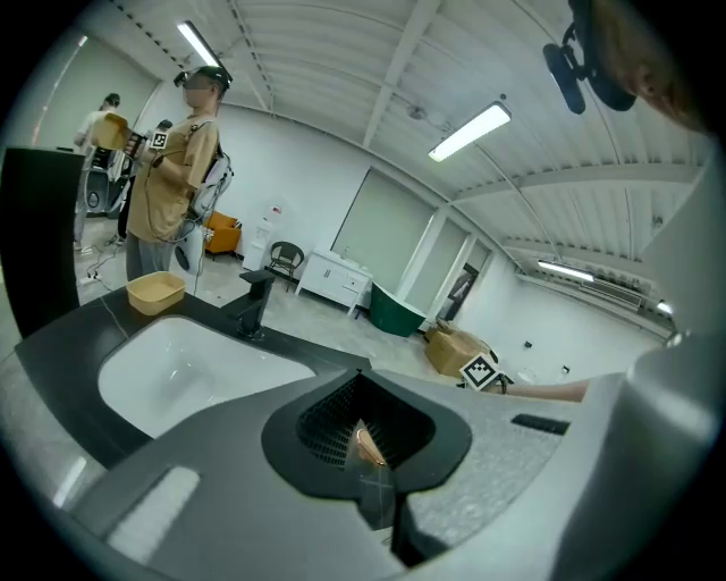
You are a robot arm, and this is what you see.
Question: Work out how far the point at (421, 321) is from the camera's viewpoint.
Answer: 119.2 inches

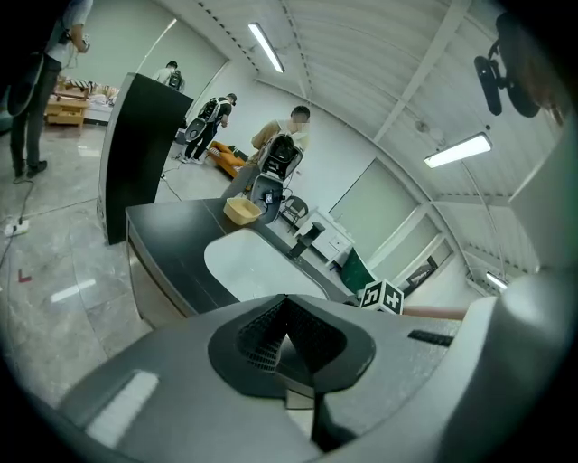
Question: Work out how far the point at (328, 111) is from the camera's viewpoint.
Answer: 100.0 inches

